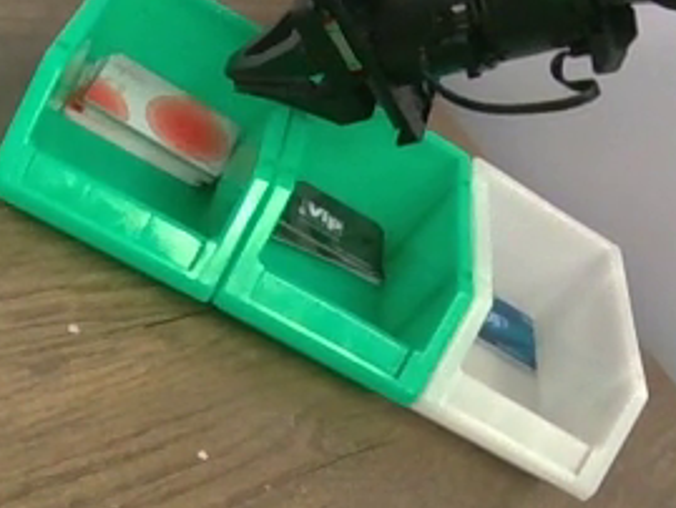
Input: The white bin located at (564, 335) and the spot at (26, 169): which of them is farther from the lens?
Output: white bin located at (564, 335)
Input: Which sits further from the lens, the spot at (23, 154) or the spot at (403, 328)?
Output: spot at (403, 328)
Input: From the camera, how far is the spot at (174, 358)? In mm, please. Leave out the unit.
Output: 485
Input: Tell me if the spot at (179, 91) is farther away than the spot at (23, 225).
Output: Yes.
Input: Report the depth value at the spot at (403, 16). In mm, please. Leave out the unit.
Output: 477
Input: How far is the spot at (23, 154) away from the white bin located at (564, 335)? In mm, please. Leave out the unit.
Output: 360
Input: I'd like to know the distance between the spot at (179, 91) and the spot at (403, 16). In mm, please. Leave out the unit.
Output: 180
